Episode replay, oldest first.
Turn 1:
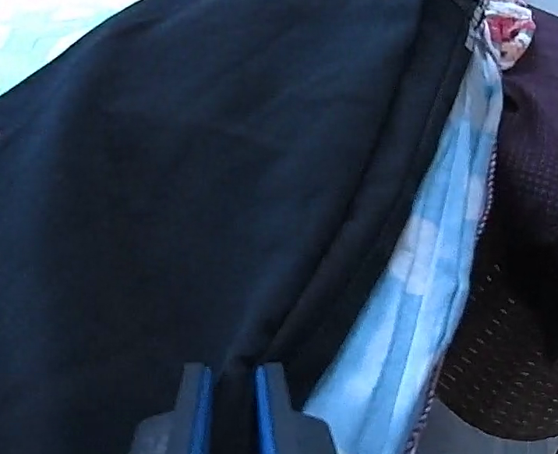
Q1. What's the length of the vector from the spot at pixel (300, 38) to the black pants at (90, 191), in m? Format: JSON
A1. {"answer_m": 0.109}

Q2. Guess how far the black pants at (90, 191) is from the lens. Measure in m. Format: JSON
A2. {"answer_m": 0.135}

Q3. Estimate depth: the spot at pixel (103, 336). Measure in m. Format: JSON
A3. {"answer_m": 0.115}

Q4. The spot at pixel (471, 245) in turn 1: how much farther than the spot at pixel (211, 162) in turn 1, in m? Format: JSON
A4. {"answer_m": 0.028}

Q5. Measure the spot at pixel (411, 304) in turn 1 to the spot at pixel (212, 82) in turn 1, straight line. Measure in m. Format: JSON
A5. {"answer_m": 0.106}

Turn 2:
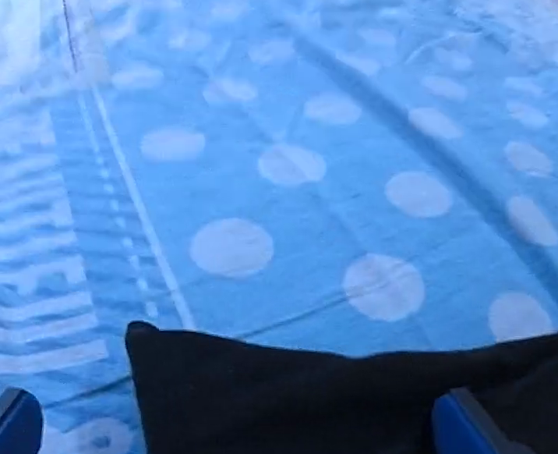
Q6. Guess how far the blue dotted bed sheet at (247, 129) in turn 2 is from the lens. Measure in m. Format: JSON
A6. {"answer_m": 0.234}

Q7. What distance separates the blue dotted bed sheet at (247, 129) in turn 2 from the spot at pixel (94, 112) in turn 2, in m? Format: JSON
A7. {"answer_m": 0.084}

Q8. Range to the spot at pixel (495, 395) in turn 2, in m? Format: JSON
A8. {"answer_m": 0.122}

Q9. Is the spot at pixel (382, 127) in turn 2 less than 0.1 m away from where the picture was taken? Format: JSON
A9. {"answer": false}

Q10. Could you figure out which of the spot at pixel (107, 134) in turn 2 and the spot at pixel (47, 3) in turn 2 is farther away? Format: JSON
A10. {"answer": "spot at pixel (47, 3) in turn 2"}

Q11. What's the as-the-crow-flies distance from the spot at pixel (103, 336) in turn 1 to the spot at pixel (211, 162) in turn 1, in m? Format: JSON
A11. {"answer_m": 0.066}

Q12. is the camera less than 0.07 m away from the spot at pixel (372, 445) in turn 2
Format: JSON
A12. {"answer": false}

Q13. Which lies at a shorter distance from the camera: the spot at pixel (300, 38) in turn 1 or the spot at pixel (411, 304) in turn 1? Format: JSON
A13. {"answer": "spot at pixel (411, 304) in turn 1"}

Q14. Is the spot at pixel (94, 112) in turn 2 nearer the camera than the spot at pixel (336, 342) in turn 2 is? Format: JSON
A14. {"answer": false}

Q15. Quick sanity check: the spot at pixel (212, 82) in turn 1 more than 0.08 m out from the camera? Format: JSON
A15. {"answer": true}

